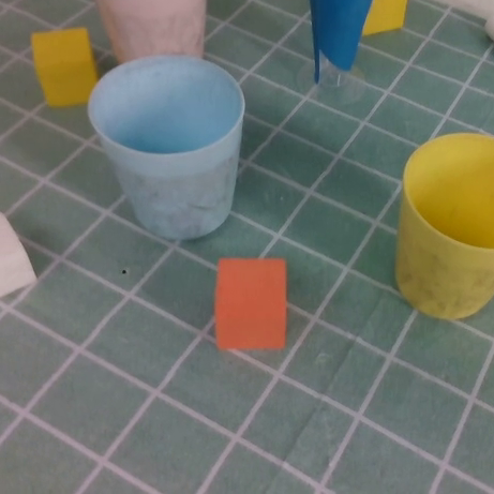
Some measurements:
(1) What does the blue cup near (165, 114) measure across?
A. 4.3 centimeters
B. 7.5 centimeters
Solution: B. 7.5 centimeters
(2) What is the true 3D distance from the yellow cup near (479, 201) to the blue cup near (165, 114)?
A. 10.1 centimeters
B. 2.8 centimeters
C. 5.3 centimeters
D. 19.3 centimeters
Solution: D. 19.3 centimeters
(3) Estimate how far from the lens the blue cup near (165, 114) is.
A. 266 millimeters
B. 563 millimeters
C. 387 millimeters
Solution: C. 387 millimeters
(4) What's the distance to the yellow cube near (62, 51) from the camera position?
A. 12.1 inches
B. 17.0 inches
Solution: B. 17.0 inches
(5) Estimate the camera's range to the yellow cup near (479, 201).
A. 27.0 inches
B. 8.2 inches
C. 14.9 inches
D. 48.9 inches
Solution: C. 14.9 inches
